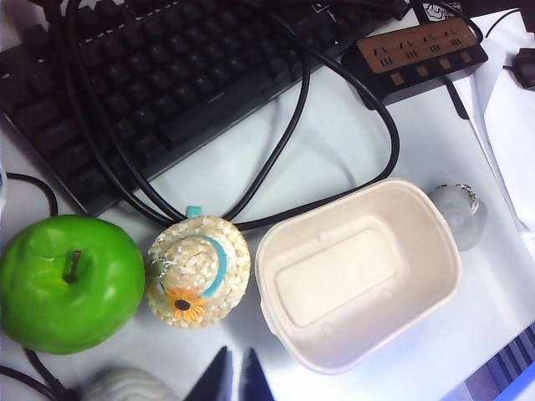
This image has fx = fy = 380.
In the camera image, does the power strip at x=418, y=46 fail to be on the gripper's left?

yes

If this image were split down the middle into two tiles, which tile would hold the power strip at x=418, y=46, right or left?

right

